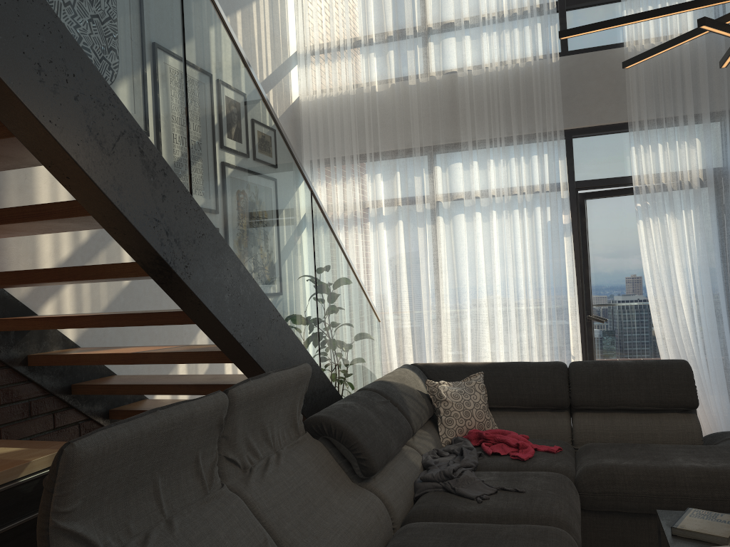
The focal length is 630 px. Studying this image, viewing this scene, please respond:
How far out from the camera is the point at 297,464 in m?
2.24

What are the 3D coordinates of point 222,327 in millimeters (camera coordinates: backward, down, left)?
(-2175, 185, 492)

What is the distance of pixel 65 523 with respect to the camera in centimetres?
132

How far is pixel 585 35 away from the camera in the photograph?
535cm

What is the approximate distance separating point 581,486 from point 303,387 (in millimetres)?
1362

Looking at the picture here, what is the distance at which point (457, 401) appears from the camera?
3487 mm

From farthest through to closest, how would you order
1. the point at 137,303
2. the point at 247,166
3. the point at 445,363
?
the point at 445,363, the point at 137,303, the point at 247,166

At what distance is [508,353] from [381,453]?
2.93 metres

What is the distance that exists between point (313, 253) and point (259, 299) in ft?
2.31

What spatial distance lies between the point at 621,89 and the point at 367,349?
10.3 feet

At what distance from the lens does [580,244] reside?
5319 mm

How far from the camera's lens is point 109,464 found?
55.3 inches

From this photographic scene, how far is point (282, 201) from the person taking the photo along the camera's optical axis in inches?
110

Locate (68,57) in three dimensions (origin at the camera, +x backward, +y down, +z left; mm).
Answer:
(-1548, -530, 727)

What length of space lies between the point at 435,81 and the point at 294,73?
1351 mm

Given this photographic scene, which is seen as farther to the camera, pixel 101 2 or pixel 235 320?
pixel 235 320

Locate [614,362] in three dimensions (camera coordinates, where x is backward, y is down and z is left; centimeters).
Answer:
(-362, 51, -143)

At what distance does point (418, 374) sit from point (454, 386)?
24 cm

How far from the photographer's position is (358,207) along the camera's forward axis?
18.4 feet

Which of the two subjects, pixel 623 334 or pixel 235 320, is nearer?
pixel 235 320

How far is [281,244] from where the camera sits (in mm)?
2744

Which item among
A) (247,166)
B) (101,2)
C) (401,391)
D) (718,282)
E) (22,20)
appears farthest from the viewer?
(718,282)
